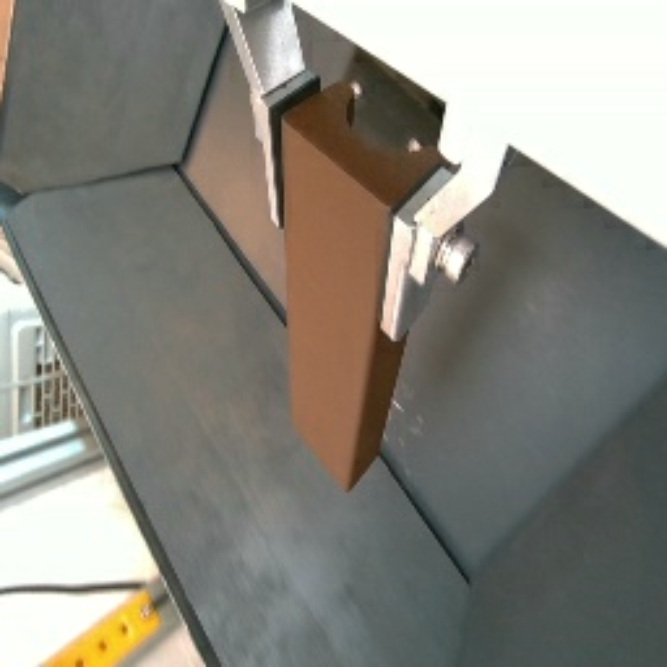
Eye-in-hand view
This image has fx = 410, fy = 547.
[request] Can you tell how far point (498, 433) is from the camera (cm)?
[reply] 34.8cm.
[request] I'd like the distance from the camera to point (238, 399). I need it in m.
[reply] 0.428m.
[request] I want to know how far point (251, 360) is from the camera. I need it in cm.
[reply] 44.2cm.
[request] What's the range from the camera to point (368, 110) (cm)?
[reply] 38.0cm.
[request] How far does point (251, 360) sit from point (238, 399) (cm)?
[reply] 3.5cm.
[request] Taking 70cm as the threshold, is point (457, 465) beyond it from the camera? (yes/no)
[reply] No.
